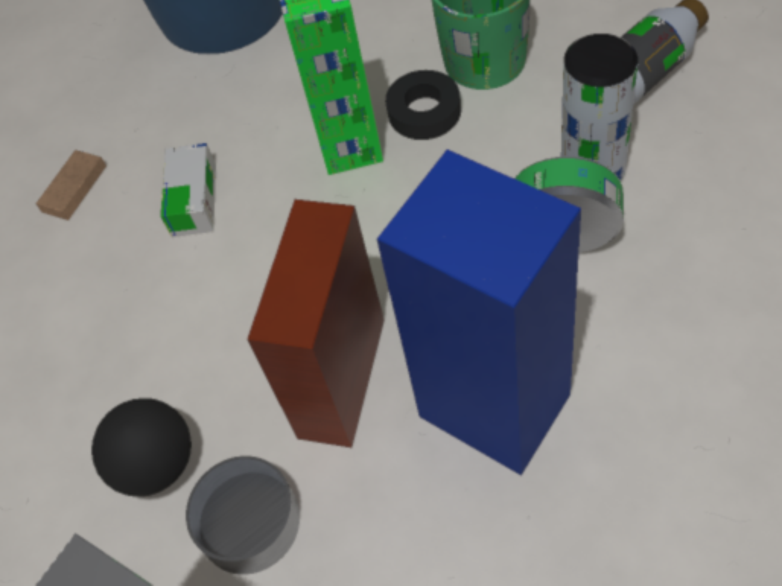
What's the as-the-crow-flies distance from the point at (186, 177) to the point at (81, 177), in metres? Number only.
0.104
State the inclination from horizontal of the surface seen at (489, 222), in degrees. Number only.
0
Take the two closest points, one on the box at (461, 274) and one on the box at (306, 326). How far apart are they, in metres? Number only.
0.042
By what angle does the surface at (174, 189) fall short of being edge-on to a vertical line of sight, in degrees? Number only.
90
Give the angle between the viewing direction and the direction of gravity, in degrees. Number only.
32
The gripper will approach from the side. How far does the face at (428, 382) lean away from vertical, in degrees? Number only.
0
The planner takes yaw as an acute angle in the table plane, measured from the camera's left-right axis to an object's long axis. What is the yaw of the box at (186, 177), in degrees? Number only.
85
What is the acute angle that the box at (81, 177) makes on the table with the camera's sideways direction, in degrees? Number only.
67
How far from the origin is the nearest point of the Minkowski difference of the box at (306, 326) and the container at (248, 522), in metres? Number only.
0.030
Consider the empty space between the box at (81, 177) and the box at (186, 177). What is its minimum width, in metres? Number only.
0.065
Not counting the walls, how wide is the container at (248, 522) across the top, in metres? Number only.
0.066
